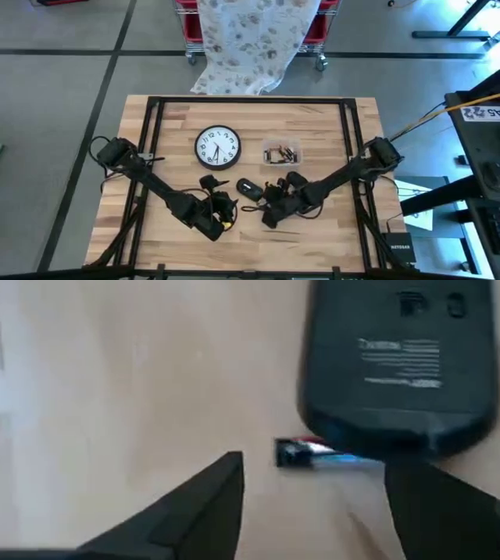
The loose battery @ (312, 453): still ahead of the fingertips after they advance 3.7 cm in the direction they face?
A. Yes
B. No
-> B
